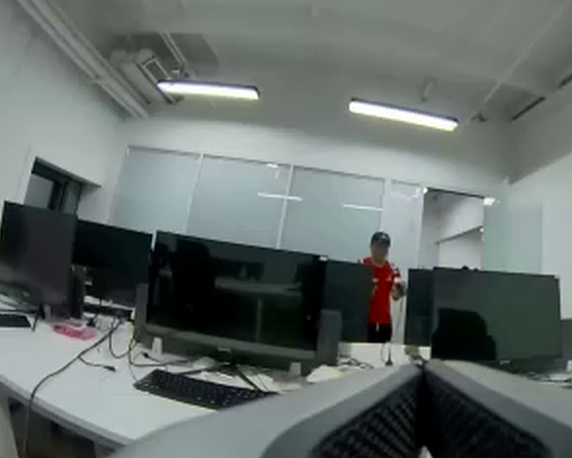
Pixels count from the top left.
Question: What's the z-distance of point (436,8) from the camera?
(1) 1.28 metres
(2) 2.07 metres
Answer: (2) 2.07 metres

Question: What depth would a depth sensor at the camera report for point (567,219)?
(1) 1.87 metres
(2) 0.90 metres
(3) 0.43 metres
Answer: (1) 1.87 metres

Question: What depth would a depth sensor at the camera report for point (219,63)?
(1) 1.98 metres
(2) 3.98 metres
Answer: (2) 3.98 metres

Question: Seen from the camera, which is farther off, point (330,351) or point (284,4)?
(1) point (330,351)
(2) point (284,4)
Answer: (2) point (284,4)

Question: How far does point (395,36) lie from the point of view of this shot?
(1) 1.30 metres
(2) 2.55 metres
Answer: (2) 2.55 metres

Question: Has point (293,90) got more than 2.4 metres of space between it and the camera?
(1) Yes
(2) No
Answer: (1) Yes

